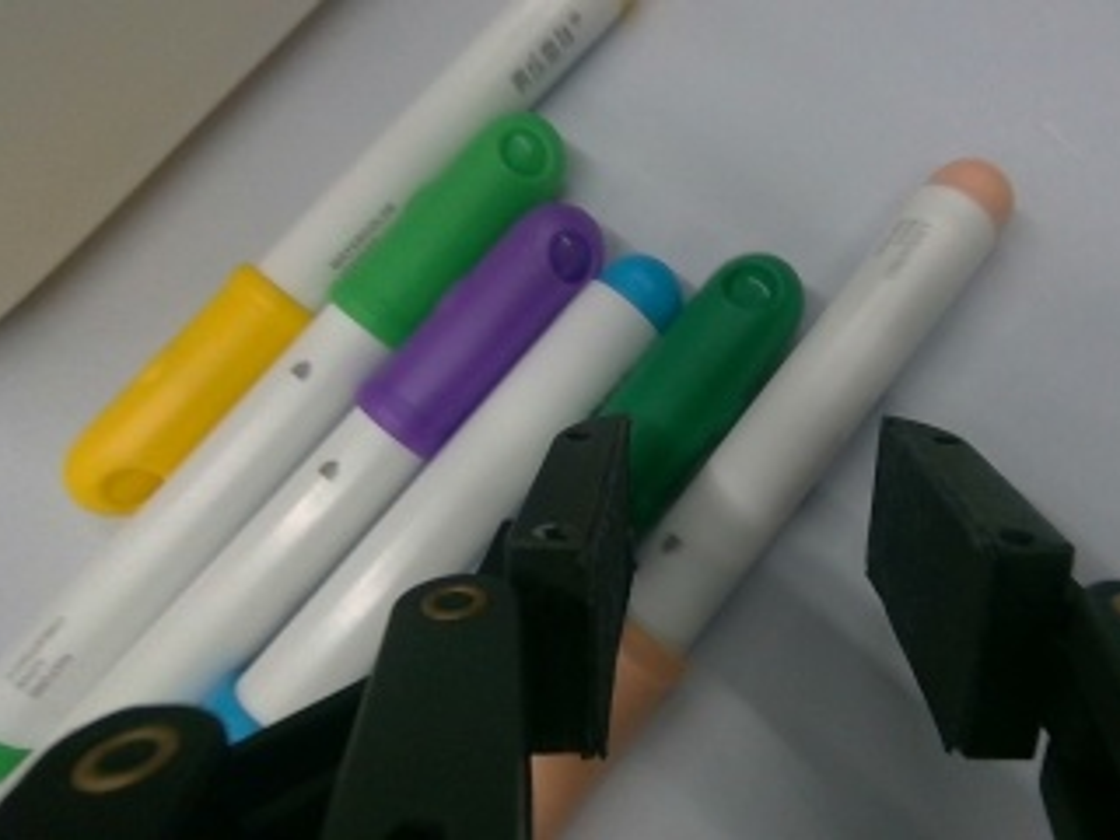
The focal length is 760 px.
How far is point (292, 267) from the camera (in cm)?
12.9
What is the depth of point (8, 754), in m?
0.11
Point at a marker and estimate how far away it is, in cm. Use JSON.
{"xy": [719, 530], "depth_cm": 10.9}
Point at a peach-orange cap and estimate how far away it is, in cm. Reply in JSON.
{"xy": [971, 173], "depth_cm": 11.9}
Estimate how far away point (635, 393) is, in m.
0.12
